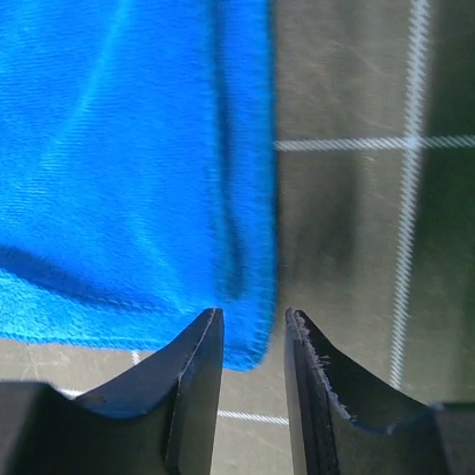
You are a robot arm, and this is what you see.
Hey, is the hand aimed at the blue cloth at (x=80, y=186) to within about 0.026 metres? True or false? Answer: False
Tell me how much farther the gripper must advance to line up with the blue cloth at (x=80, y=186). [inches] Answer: 1.7 inches
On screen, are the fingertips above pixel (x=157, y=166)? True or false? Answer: False
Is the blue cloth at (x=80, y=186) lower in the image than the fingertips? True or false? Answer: False
